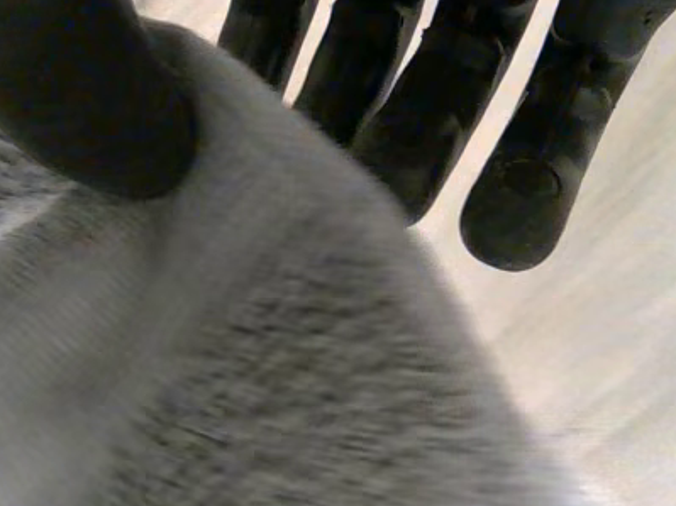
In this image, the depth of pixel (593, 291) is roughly 51.4 centimetres.
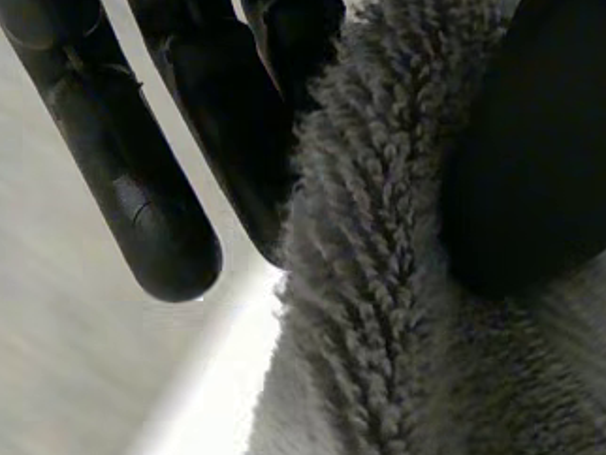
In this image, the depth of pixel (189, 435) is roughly 49.5 centimetres.
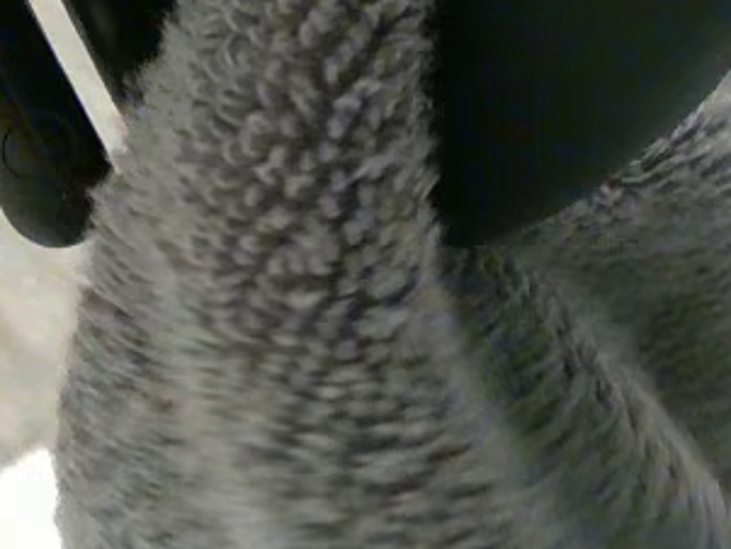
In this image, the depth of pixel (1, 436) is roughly 66.1 centimetres.
